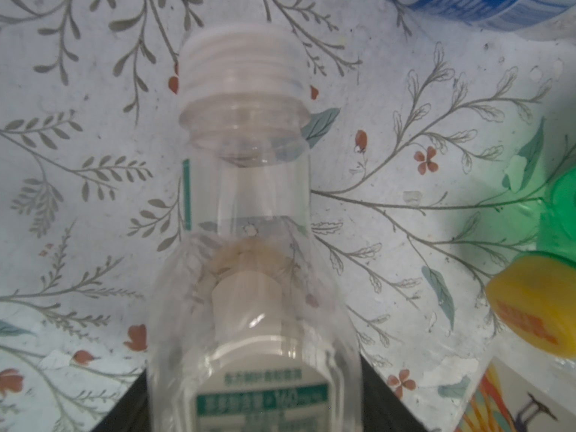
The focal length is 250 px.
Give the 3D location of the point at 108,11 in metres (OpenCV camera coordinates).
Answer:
(-0.070, -0.075, 0.090)

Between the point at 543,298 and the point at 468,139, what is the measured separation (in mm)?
65

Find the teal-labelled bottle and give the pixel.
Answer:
[253,261]

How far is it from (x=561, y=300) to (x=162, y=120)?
153mm

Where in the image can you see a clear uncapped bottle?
(246, 191)

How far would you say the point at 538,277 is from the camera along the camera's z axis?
9.6 cm

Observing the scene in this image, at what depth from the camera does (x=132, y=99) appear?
0.095 meters

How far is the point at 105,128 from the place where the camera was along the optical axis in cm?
9.4

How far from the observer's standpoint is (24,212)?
0.302ft

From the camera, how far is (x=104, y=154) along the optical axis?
0.095 metres

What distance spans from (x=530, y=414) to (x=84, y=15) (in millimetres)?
215

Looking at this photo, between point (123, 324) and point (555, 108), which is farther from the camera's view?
point (555, 108)

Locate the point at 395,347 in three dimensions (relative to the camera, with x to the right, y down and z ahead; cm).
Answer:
(5.1, 5.9, 12.6)

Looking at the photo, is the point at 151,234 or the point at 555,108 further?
the point at 555,108

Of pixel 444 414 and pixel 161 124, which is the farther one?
pixel 444 414

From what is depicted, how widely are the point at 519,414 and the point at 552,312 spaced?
1.57 inches

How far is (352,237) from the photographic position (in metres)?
0.117

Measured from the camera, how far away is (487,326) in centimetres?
13.4

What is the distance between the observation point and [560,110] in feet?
0.417
